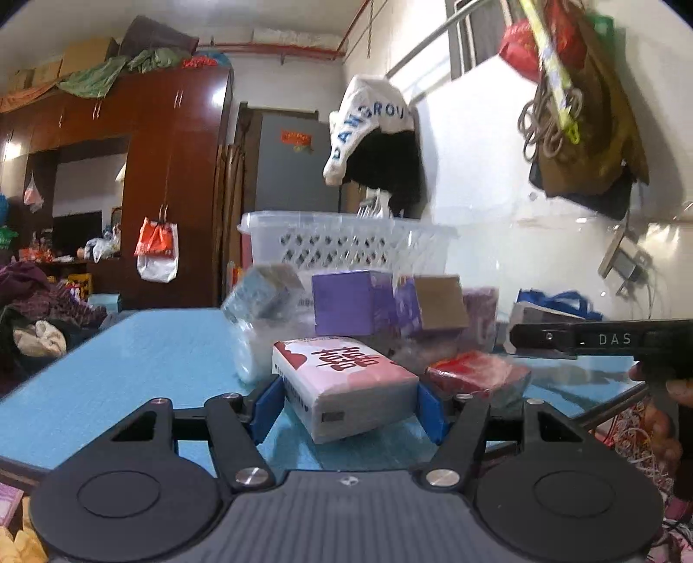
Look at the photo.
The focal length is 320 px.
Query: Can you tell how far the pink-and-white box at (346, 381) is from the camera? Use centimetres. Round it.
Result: 12 cm
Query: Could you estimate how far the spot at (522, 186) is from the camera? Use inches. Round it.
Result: 34 in
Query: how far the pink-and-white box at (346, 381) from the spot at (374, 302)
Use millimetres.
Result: 68 mm
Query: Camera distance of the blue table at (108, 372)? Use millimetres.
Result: 203 mm
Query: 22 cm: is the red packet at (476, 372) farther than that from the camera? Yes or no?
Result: no
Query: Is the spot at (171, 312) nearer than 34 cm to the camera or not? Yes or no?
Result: no
